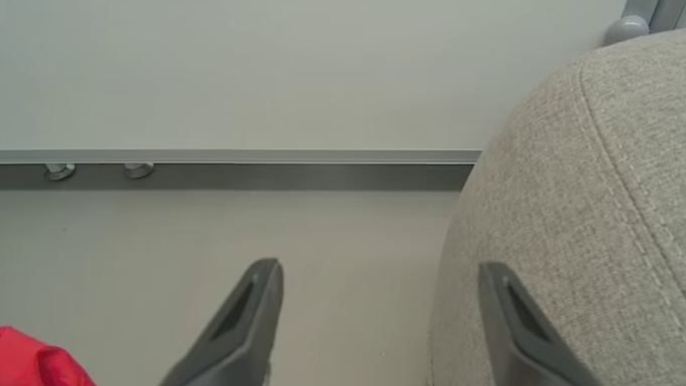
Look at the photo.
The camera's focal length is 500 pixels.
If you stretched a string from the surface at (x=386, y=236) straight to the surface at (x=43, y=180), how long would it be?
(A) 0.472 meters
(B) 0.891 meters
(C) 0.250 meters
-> A
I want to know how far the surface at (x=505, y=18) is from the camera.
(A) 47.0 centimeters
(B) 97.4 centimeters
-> A
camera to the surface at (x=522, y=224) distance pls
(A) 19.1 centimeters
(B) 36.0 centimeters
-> A
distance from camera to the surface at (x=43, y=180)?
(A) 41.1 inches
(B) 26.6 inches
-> B
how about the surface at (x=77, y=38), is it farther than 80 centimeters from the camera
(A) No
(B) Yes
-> A
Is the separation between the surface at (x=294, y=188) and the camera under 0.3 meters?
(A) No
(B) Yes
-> A
